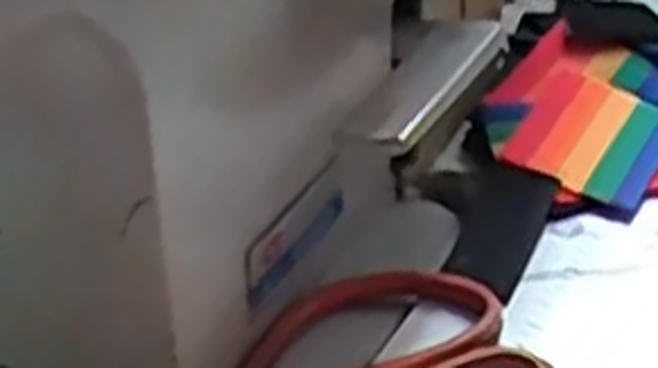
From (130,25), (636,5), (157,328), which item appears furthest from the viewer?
(636,5)

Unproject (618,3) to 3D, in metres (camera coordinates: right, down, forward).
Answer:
(0.120, -0.075, 0.582)

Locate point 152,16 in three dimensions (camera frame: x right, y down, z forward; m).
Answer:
(-0.041, -0.039, 0.334)

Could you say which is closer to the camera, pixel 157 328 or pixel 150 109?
pixel 150 109

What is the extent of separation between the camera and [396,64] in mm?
457

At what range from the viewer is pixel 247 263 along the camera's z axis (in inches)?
16.03

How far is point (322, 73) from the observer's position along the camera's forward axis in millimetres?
426

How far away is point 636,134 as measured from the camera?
0.51 m

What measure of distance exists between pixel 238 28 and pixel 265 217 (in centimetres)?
6.6

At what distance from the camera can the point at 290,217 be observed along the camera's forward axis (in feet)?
1.41

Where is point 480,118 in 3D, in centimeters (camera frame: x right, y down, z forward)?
(5.5, -2.4, 51.1)

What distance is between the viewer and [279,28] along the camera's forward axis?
15.33 inches

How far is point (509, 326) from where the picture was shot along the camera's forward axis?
1.439 ft

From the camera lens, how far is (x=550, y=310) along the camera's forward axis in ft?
1.46

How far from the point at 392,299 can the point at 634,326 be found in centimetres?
7.6

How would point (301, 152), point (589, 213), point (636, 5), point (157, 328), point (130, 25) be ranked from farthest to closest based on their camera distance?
point (636, 5)
point (589, 213)
point (301, 152)
point (157, 328)
point (130, 25)

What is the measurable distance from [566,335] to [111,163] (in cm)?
16.7

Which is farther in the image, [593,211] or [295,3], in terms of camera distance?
[593,211]

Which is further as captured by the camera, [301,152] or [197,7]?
[301,152]

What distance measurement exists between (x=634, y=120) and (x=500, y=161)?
5.5cm

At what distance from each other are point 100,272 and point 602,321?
0.16 metres

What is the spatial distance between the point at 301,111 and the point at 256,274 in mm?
49

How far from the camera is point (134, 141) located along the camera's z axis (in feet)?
1.14
